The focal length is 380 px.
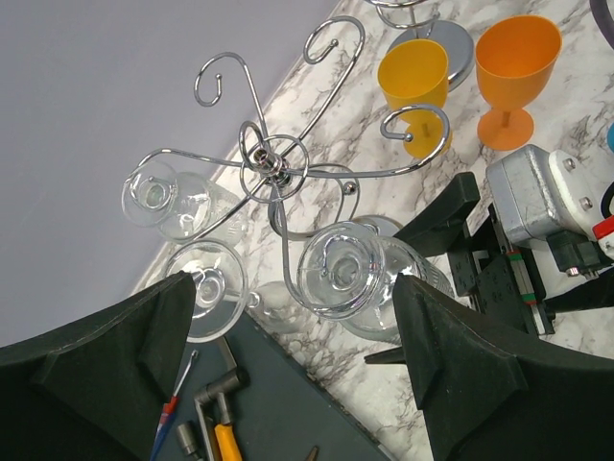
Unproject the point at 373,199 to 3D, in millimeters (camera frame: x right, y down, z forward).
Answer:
(101, -57, 599)

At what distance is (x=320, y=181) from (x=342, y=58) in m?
0.258

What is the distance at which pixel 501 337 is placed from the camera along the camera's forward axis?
0.083 meters

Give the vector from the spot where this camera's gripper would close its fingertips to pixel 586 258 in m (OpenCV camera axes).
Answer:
(0.130, -0.008, 0.016)

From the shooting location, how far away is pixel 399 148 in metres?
0.609

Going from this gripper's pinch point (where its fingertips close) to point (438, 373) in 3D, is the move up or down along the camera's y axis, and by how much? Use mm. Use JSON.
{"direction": "down", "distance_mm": 18}

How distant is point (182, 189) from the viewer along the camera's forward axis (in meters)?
0.306

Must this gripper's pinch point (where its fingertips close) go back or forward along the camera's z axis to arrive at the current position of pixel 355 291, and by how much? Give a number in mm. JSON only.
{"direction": "forward", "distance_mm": 68}

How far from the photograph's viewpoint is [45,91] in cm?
47.5

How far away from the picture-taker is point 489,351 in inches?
2.88

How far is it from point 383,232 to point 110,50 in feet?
1.501

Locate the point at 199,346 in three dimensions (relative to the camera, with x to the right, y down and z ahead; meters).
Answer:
(-0.173, 0.172, 0.582)

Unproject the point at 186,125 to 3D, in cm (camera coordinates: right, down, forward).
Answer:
(-21.6, -19.2, 65.6)

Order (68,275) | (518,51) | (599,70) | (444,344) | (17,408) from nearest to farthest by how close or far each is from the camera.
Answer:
(17,408), (444,344), (518,51), (599,70), (68,275)

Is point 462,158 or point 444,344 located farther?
point 462,158

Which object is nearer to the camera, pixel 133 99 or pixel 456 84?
pixel 133 99

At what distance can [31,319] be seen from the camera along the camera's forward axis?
2.011 ft

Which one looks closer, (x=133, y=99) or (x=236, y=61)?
(x=133, y=99)

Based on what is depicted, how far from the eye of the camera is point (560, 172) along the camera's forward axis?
16.2 centimetres

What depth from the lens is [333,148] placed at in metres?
0.657

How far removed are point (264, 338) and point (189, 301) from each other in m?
0.426

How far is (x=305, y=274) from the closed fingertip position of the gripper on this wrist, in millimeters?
81

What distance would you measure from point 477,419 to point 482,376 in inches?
0.40

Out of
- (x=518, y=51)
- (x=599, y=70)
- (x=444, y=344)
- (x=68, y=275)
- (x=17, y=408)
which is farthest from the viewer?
(x=68, y=275)

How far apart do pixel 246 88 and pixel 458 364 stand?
0.712 m

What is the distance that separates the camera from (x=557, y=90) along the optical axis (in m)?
0.542

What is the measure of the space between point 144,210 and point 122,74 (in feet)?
1.131
